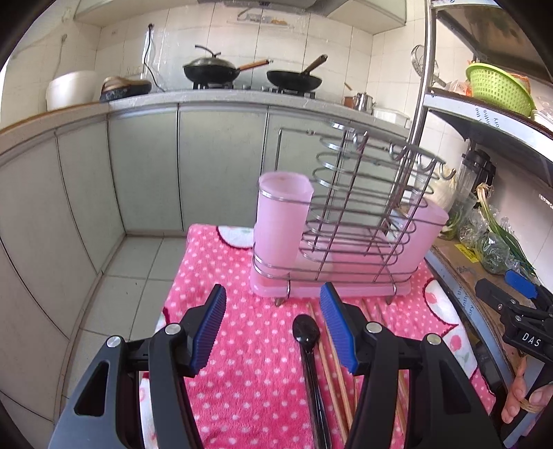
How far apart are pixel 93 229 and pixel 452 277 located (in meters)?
1.280

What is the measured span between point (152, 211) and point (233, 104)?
26.53 inches

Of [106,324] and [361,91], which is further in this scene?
[361,91]

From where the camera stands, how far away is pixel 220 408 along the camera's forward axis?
0.161 metres

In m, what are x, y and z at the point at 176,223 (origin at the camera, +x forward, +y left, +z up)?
(1.055, 0.523, 0.054)

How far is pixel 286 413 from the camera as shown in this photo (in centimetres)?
16.6

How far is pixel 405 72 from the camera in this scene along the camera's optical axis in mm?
807

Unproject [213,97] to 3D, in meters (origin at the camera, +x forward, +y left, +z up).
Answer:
(0.723, 0.255, 0.565)

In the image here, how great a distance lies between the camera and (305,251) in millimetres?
282

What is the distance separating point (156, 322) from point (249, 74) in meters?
1.485

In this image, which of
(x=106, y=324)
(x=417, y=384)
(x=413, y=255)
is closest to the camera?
(x=417, y=384)

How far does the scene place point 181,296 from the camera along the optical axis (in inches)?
10.53

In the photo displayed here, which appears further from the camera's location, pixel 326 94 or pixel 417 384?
pixel 326 94

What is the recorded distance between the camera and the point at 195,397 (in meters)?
0.164

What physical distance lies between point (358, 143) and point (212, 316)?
0.178 meters

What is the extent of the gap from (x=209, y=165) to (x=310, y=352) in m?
0.884

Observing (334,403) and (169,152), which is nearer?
(334,403)

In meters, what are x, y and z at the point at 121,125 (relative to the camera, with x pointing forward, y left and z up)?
(0.696, 0.704, 0.502)

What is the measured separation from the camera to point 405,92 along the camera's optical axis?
2.813ft

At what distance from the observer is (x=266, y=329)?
0.257 metres

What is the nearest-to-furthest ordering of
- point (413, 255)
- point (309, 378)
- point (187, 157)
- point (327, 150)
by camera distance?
point (309, 378)
point (413, 255)
point (187, 157)
point (327, 150)

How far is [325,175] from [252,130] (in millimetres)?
424

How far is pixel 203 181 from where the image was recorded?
0.946 m
